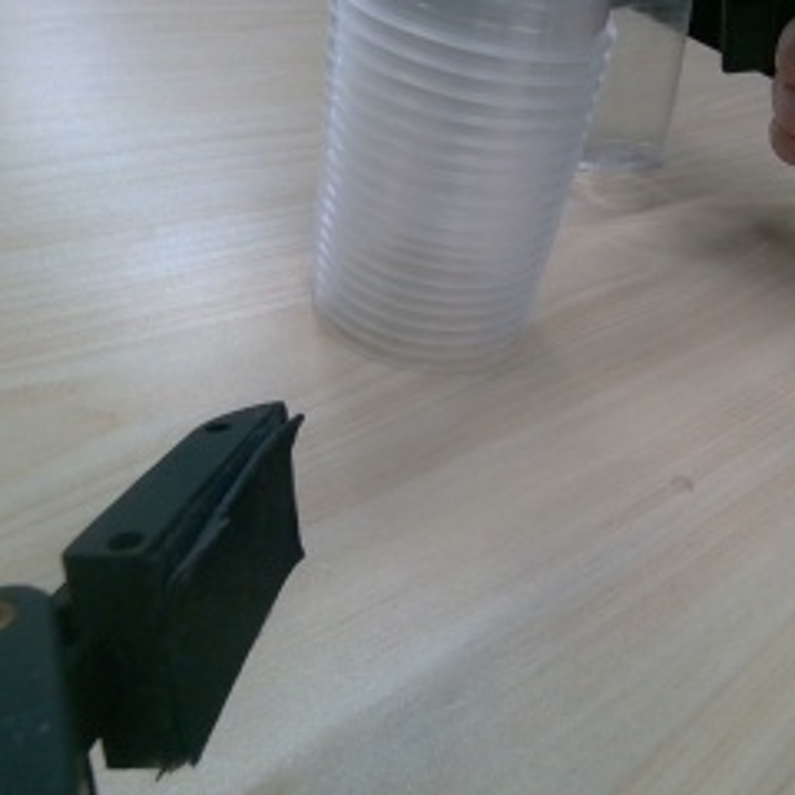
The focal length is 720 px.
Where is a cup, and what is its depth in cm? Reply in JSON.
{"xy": [462, 74], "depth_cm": 15.5}
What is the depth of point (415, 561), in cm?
16.2
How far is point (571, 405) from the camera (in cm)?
21.4
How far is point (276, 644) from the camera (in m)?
0.141
